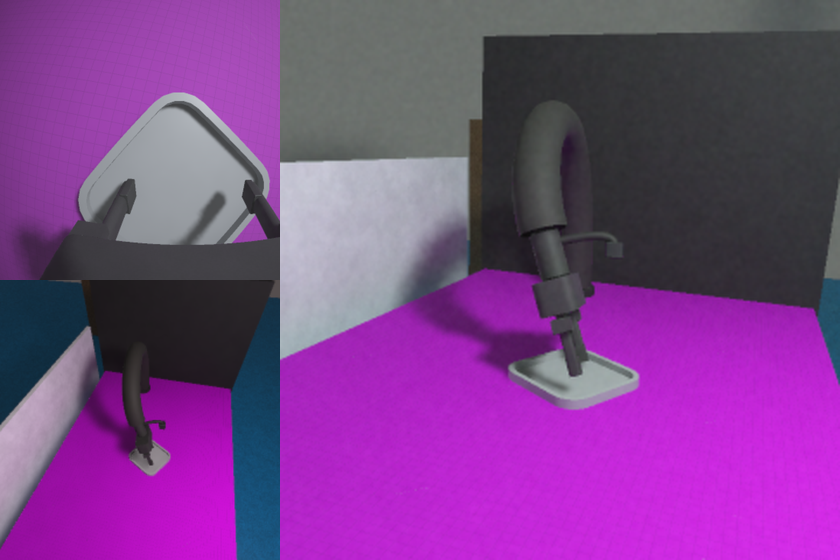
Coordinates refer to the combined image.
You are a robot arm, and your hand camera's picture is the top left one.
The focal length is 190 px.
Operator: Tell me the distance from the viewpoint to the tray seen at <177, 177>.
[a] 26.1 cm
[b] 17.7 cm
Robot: b
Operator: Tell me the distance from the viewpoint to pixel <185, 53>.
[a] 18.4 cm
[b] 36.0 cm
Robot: a
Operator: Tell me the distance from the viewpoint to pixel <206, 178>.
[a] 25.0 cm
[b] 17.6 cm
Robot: b
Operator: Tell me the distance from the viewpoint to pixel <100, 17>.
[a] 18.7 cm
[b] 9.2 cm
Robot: a
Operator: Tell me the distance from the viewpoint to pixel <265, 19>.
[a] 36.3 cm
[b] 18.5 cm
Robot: b
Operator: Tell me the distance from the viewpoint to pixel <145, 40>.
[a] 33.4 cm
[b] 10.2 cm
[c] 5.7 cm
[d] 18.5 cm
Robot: d
